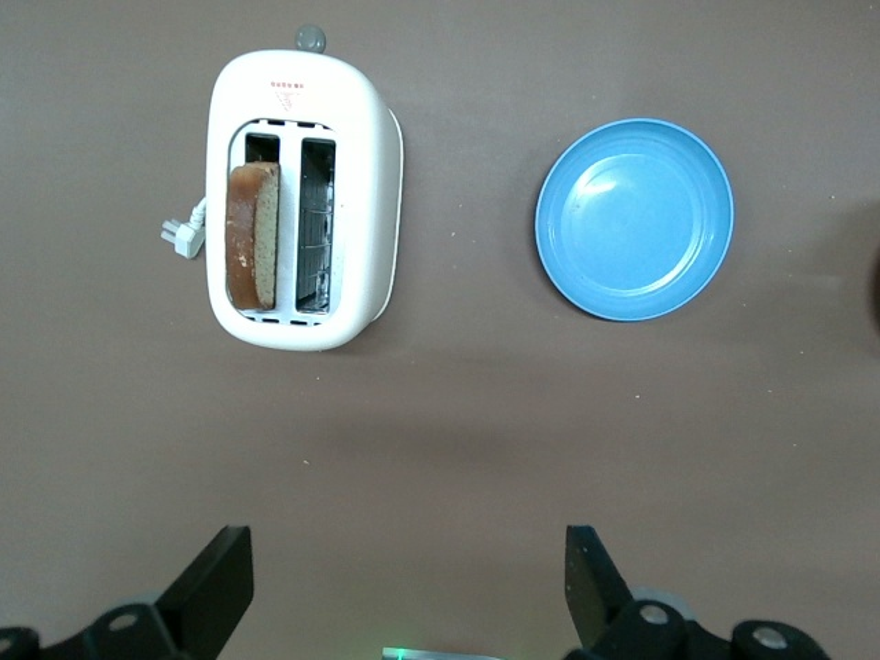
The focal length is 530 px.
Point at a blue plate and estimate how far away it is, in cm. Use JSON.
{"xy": [635, 216], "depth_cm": 54.3}
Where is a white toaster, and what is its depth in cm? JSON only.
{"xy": [356, 205], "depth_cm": 39.5}
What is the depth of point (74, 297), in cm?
57.1
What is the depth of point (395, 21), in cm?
51.6
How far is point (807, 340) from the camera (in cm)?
57.5
